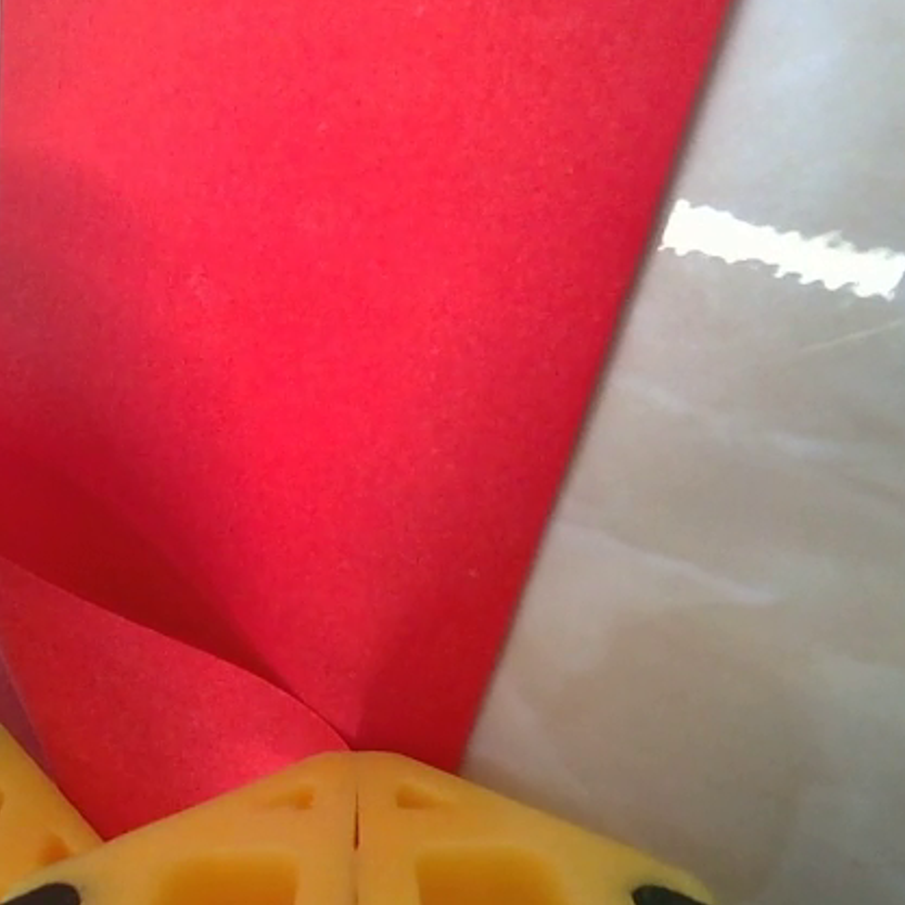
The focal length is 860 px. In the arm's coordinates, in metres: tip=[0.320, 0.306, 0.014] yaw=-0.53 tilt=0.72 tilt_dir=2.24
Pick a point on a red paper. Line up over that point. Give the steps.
Red paper: at (328, 192)
Going straight down, the gripper lands at: (380, 781)
Offset right in the image: about -0.004 m
Offset up in the image: about 0.064 m
Image right, in the arm's axes = (cos(yaw), sin(yaw)) = (cos(-0.53), sin(-0.53)) = (0.863, -0.506)
Image up, in the arm's axes = (-sin(yaw), cos(yaw)) = (0.506, 0.863)
Move = offset right * image right + offset up * image up = -0.004 * (0.863, -0.506) + 0.064 * (0.506, 0.863) = (0.029, 0.057) m
Goal = tip + move = (0.320, 0.306) + (0.029, 0.057) = (0.349, 0.363) m
Distance to move = sqrt(0.029^2 + 0.057^2) = 0.064 m
Lined up already (within 0.02 m)? 0.064 >= 0.02, so no
